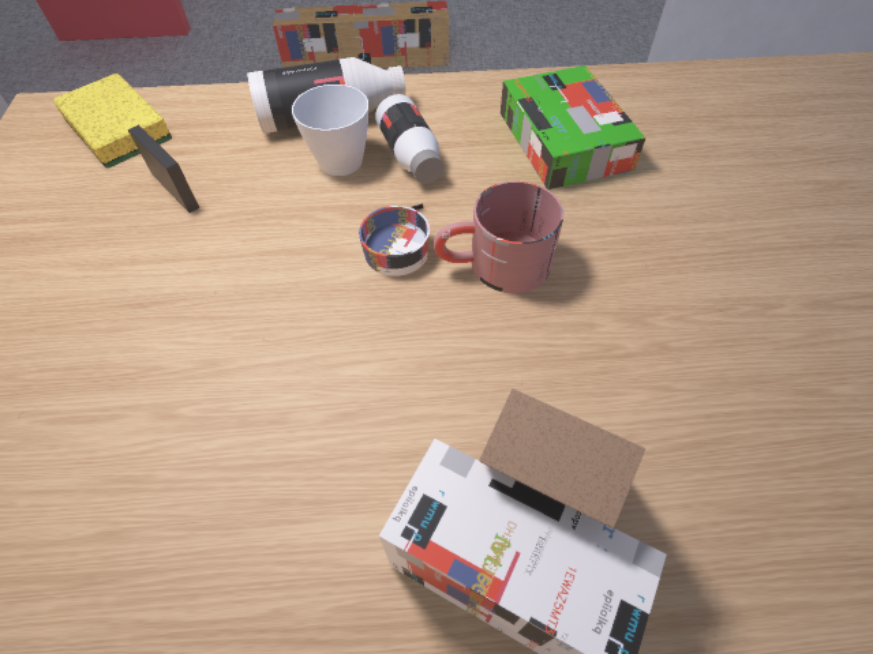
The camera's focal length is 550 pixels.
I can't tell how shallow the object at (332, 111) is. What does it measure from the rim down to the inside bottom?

roughly 2.4 in

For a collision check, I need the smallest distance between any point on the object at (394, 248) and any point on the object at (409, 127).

roughly 1.9 in

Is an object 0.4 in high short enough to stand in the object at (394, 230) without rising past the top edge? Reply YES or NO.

YES

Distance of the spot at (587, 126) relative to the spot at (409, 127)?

roughly 6.8 in

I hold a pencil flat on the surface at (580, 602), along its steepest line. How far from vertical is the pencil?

roughly 90°

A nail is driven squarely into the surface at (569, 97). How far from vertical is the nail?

roughly 0°

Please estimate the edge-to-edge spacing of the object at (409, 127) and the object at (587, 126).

roughly 3.5 in

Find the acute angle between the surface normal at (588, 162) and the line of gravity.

roughly 90°

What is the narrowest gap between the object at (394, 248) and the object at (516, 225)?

roughly 0.5 in

